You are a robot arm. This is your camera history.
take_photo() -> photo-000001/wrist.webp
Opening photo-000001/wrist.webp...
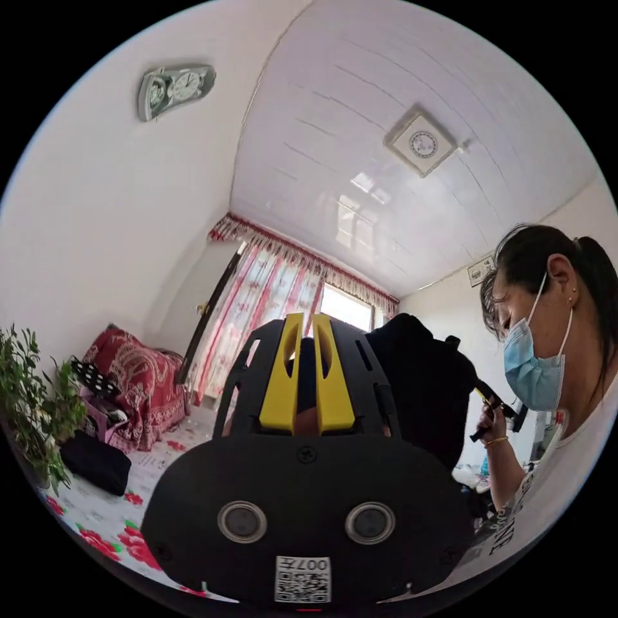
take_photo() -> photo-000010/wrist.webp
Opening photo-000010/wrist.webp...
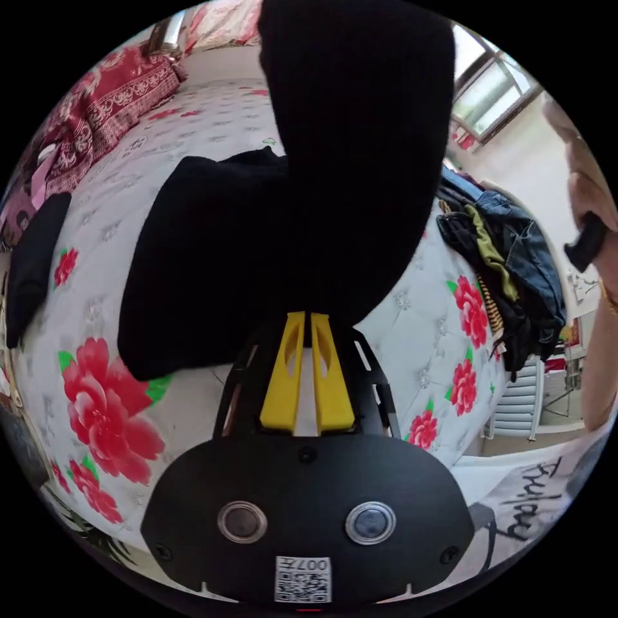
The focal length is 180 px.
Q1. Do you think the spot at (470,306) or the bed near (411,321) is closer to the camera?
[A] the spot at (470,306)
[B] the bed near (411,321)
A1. [B] the bed near (411,321)

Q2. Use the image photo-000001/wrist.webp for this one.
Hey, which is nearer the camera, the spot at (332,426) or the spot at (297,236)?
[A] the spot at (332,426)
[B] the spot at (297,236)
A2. [A] the spot at (332,426)

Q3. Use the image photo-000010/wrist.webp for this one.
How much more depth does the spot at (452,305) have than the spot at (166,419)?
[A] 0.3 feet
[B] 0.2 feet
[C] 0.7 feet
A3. [C] 0.7 feet

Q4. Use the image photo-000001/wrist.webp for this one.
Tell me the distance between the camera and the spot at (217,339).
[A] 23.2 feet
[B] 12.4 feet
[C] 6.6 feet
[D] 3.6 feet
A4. [C] 6.6 feet

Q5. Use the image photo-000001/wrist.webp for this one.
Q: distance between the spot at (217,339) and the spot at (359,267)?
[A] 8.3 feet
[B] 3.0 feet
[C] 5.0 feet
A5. [A] 8.3 feet

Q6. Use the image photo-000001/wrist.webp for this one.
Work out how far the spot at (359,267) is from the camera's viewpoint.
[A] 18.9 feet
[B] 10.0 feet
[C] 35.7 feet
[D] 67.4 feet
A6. [B] 10.0 feet

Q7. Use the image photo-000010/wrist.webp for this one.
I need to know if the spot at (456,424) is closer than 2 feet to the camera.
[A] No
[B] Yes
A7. [B] Yes

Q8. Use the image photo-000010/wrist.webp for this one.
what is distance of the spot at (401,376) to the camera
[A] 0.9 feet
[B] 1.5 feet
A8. [A] 0.9 feet

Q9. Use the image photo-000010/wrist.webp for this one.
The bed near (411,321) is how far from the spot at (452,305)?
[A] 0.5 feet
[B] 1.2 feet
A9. [A] 0.5 feet

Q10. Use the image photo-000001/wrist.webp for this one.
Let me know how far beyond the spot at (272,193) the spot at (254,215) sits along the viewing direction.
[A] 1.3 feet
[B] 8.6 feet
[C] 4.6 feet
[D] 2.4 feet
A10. [A] 1.3 feet

